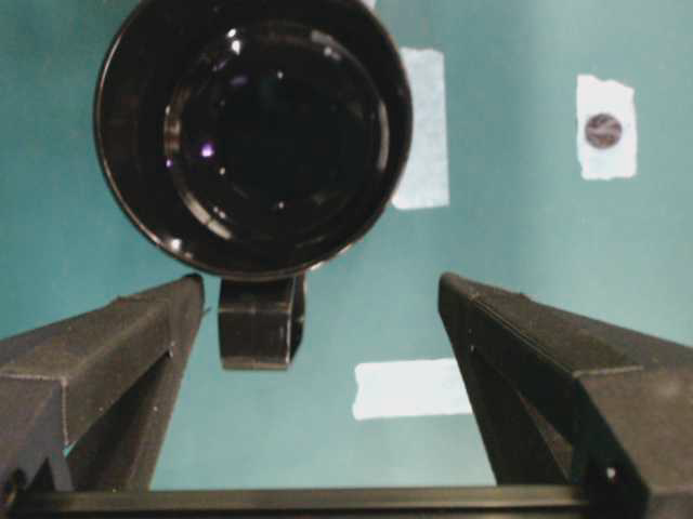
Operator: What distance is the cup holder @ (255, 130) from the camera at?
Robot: around 208 millimetres
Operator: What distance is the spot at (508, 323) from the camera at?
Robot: around 114 millimetres
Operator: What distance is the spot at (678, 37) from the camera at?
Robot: around 211 millimetres
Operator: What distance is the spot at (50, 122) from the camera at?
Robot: around 223 millimetres
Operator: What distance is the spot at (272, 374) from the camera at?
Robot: around 224 millimetres
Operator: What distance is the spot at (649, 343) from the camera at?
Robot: around 98 millimetres
